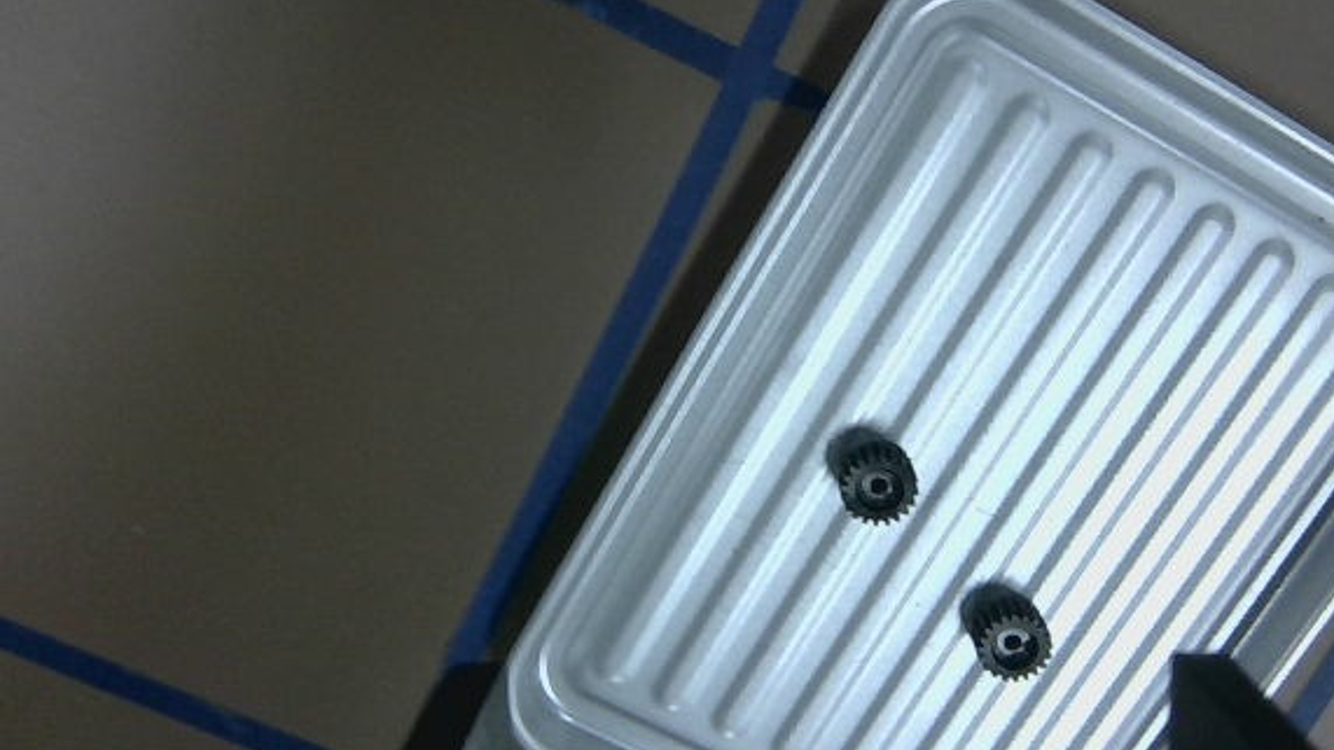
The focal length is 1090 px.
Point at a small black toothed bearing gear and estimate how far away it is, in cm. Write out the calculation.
Pixel: (874, 473)
Opposite edges: (863, 440), (889, 520)
Span in pixels = √((889 - 863)² + (520 - 440)²) = 84 px
True span ≈ 2.3 cm
Distance = focal length × true span / span in pixels = 1090 × 2.3 / 84 = 29.8 cm
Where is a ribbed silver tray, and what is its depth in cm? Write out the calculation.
Pixel: (1171, 351)
Opposite edges: (708, 317), (1299, 663)
Span in pixels = √((1299 - 708)² + (663 - 317)²) = 685 px
True span ≈ 19.9 cm
Distance = focal length × true span / span in pixels = 1090 × 19.9 / 685 = 31.7 cm
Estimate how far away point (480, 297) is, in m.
0.30
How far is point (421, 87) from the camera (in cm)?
28.6
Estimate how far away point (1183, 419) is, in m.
0.31
